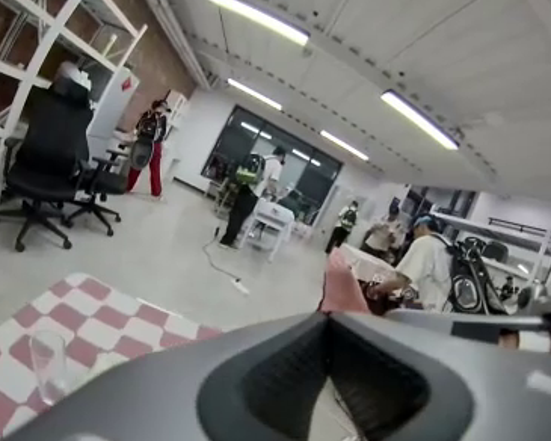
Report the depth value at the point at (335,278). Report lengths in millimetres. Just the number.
1388
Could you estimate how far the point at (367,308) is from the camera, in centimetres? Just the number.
124.8
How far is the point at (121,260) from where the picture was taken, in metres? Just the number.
1.796
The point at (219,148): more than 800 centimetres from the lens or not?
No.
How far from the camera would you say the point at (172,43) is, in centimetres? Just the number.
327.0
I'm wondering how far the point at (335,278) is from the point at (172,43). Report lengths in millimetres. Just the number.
4517
